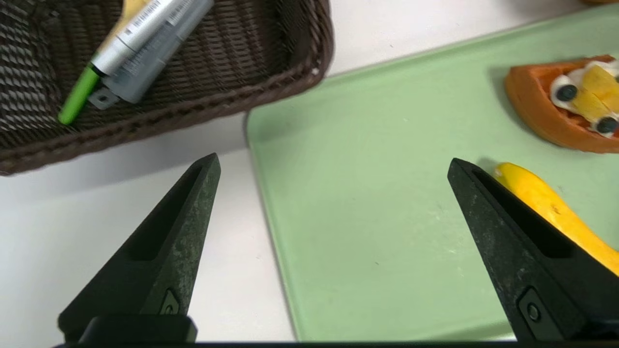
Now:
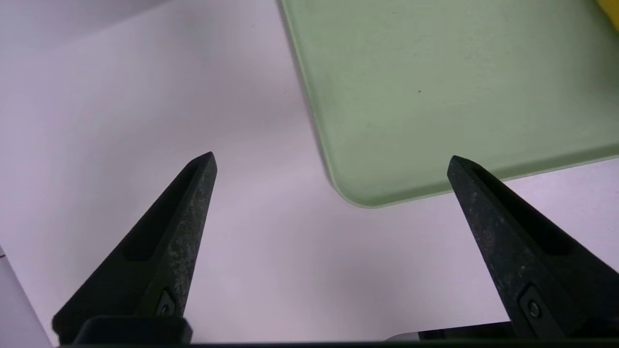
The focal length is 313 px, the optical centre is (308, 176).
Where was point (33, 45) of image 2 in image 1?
[17, 201]
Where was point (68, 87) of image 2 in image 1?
[45, 241]
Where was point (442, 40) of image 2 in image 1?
[395, 221]
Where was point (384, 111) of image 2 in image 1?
[349, 278]
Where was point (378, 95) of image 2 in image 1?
[344, 264]
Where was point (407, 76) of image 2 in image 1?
[368, 248]
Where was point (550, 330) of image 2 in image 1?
on the gripper
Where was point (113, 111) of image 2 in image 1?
[89, 266]
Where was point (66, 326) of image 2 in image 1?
on the gripper
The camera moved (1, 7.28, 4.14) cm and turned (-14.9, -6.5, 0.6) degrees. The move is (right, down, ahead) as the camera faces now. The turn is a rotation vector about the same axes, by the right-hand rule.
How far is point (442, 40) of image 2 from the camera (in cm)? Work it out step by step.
In image 1: (395, 221)
Lens distortion: small
Corrected for the turn = (395, 221) rotated by (14.9, 6.5, -0.6) degrees = (435, 138)
Disparity in y = 138 - 40 = 98 px
Pixels from centre = 138 - 176 = -38 px
Depth = (focal length * move down - pixels from centre * move ahead) / disparity = (313 * 7.28 - (-38) * 4.14) / 98 = (2278.64 - (-157.32)) / 98 = 2435.96 / 98 = 24.9 cm
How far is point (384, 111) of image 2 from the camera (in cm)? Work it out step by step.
In image 1: (349, 278)
Lens distortion: small
Corrected for the turn = (349, 278) rotated by (14.9, 6.5, -0.6) degrees = (384, 194)
Disparity in y = 194 - 111 = 83 px
Pixels from centre = 194 - 176 = 18 px
Depth = (focal length * move down - pixels from centre * move ahead) / disparity = (313 * 7.28 - 18 * 4.14) / 83 = (2278.64 - 74.52) / 83 = 2204.12 / 83 = 26.6 cm
